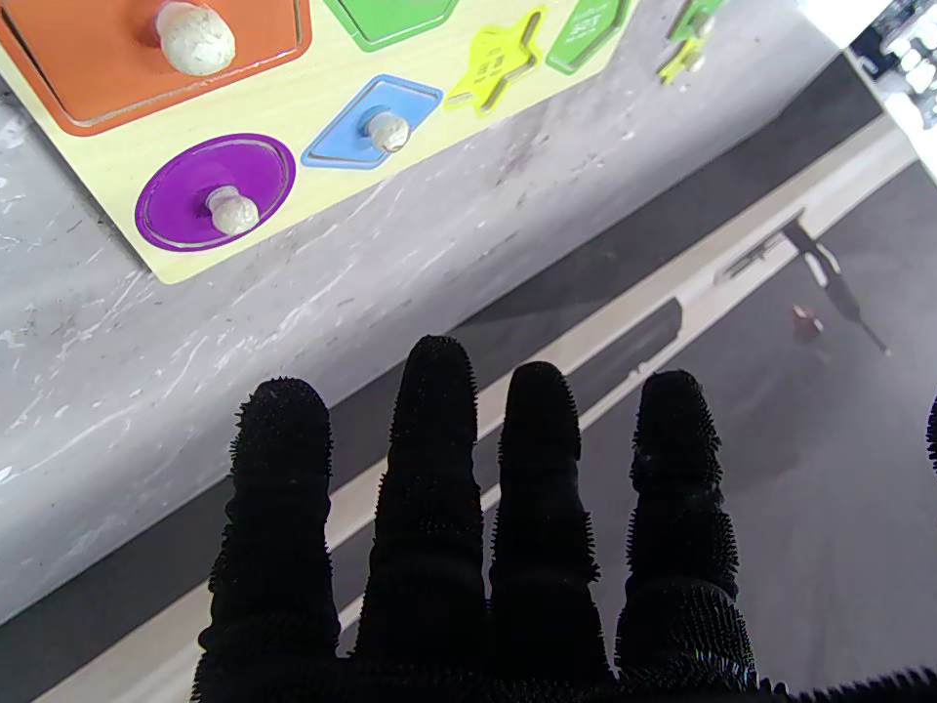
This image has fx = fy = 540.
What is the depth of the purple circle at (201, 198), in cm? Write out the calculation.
Physical size ≈ 4.8 cm
Edges: (139, 228), (293, 156)
Size in the image = √((293 − 139)² + (228 − 156)²) = 170 px
Distance = focal length × physical size ÷ size in the image = 540 × 4.8 ÷ 170 = 15.2 cm
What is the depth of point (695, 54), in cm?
35.5
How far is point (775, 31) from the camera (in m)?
0.457
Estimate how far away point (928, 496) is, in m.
0.749
